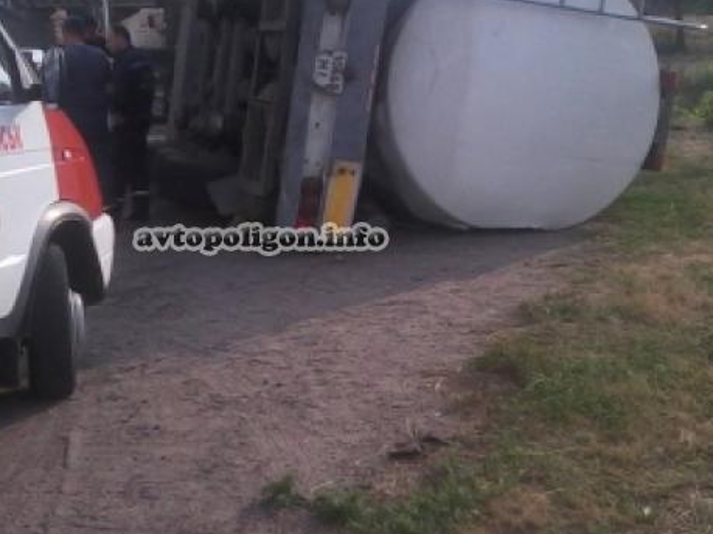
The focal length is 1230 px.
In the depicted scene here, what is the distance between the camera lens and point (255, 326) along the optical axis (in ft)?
23.0

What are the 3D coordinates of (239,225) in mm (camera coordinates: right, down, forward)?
(-851, -300, 8972)

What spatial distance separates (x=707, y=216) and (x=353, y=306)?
3.61 meters

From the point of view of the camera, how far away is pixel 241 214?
357 inches

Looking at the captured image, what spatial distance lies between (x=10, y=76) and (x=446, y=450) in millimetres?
2492

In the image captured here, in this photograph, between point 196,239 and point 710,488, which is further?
point 196,239

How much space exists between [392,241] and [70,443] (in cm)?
439

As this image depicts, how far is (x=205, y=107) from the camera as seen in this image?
35.2 feet

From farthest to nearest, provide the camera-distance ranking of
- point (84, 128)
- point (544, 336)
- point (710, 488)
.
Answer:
point (84, 128)
point (544, 336)
point (710, 488)

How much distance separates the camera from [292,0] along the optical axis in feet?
27.3

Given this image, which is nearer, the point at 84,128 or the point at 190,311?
the point at 190,311

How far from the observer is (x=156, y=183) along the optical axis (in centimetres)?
1105

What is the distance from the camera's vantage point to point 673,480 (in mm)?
4551

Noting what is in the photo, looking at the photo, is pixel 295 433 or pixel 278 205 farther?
pixel 278 205

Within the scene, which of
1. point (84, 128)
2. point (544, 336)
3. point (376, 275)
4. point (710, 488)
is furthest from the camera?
point (84, 128)

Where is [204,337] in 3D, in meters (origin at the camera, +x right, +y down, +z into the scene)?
(-0.84, 0.39, 6.79)

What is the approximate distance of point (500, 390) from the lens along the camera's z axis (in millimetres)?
5601

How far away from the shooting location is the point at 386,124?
28.6ft

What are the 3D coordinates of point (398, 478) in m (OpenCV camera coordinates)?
(0.15, 0.79, 4.65)

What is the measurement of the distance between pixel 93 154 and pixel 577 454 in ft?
20.5

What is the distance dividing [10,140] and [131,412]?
4.41 feet

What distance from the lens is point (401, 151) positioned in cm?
871

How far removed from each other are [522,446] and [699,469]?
0.65 m
